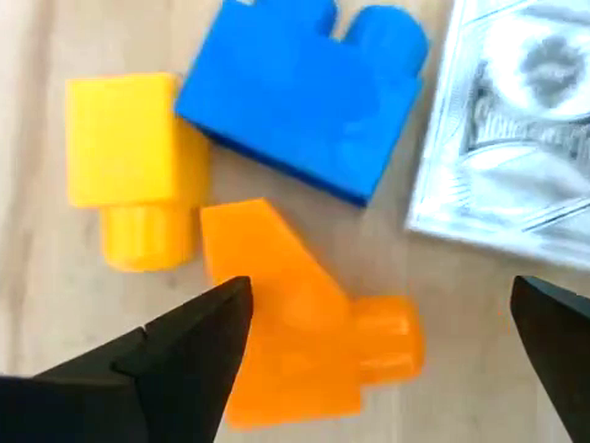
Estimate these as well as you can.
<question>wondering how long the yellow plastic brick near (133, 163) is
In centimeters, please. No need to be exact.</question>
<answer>6</answer>
